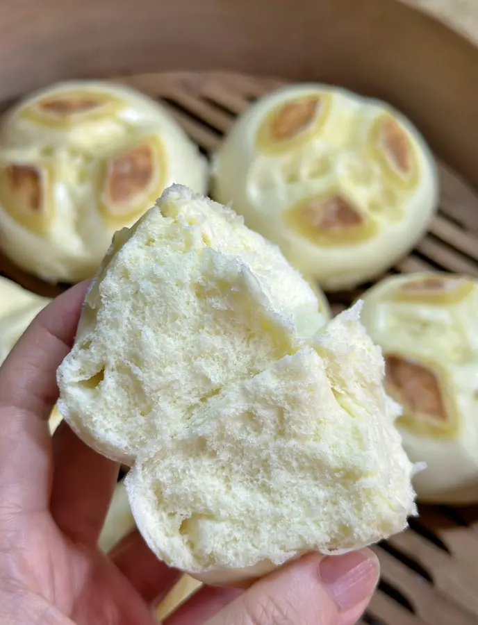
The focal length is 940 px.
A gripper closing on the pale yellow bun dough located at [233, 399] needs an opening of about 2.3 in.
